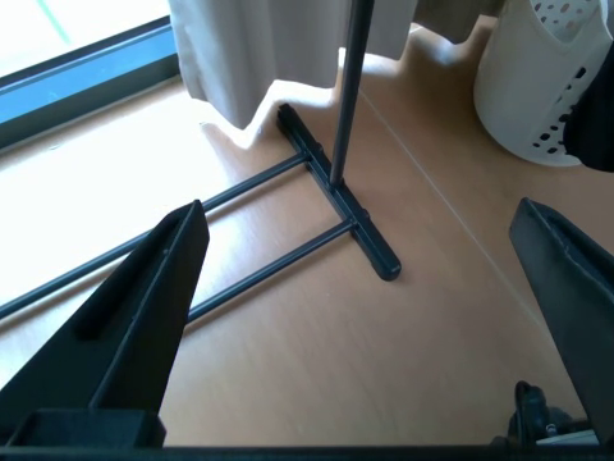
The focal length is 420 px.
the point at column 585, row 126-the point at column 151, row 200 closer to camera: The point at column 585, row 126
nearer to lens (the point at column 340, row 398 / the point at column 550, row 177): The point at column 340, row 398
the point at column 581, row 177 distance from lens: 82.3 centimetres
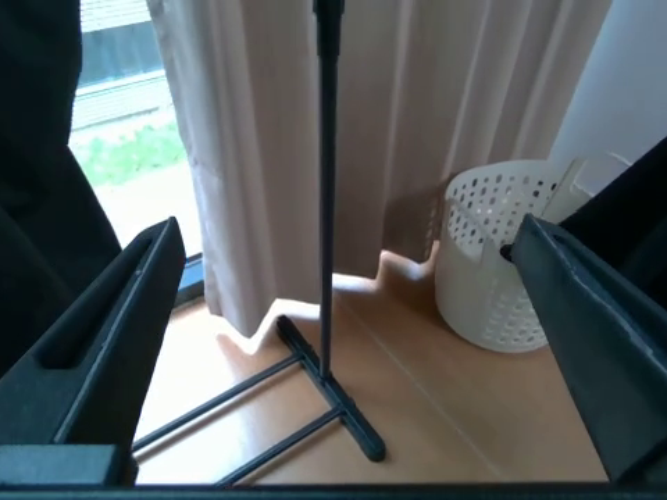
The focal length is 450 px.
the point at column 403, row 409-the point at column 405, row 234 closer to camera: The point at column 403, row 409
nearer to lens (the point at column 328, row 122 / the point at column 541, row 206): The point at column 328, row 122
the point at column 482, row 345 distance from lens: 109.2 centimetres
